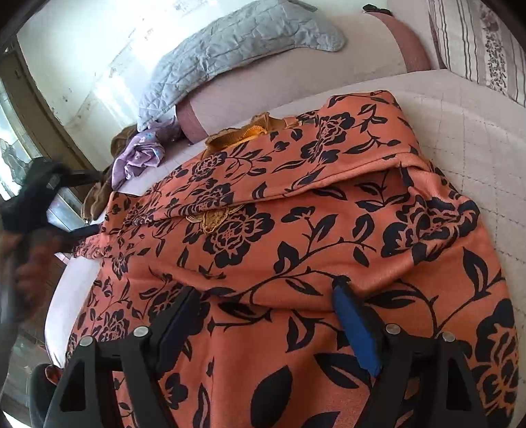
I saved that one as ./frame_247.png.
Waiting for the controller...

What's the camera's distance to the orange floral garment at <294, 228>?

Around 16.1cm.

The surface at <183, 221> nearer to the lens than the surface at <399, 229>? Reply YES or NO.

NO.

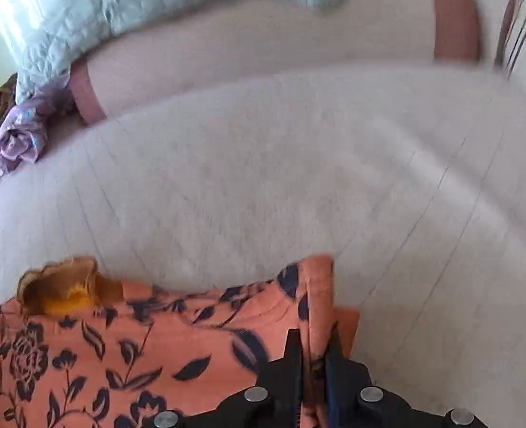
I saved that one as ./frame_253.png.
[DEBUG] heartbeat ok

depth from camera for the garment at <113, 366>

15.0cm, roughly.

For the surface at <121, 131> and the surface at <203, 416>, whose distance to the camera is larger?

the surface at <121, 131>

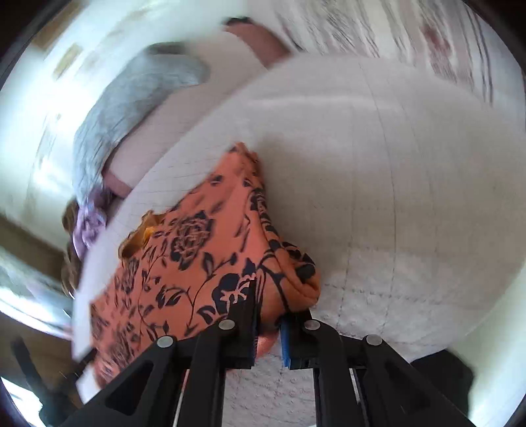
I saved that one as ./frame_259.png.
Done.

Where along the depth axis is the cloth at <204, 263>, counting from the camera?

17.0cm or so.

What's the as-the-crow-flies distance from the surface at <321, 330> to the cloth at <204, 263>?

My estimate is 12.4cm.

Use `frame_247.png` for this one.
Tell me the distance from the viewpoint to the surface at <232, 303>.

Roughly 12.9cm.

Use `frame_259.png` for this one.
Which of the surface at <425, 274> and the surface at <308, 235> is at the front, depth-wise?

That's the surface at <425, 274>.

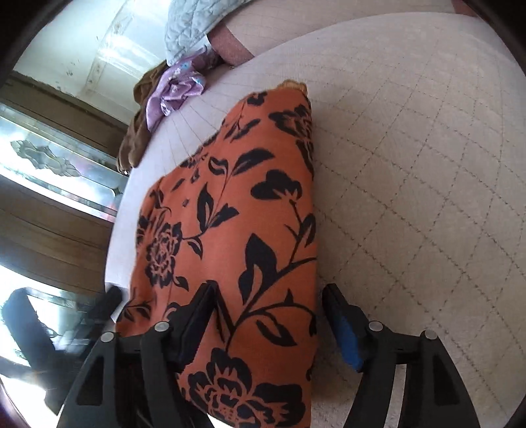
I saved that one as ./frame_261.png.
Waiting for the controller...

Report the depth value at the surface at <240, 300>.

The camera is 9.8cm from the surface at <240, 300>.

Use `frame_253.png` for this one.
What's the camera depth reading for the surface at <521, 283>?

Looks like 12.7cm.

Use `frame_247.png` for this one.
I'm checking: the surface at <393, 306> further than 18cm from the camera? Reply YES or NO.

NO.

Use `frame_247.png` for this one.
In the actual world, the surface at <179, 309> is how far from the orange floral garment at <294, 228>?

Roughly 10.4cm in a straight line.

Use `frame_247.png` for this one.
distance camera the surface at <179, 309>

It's about 8.6cm away.

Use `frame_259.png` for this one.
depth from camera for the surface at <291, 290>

Close to 9.1cm.

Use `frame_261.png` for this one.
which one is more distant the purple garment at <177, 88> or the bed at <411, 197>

The purple garment, it's more distant.

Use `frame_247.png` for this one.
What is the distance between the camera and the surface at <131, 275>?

The camera is 20.6cm from the surface at <131, 275>.

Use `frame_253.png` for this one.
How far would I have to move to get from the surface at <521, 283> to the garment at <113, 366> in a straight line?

Looks like 26.3cm.

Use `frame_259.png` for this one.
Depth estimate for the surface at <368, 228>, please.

Around 13.9cm.

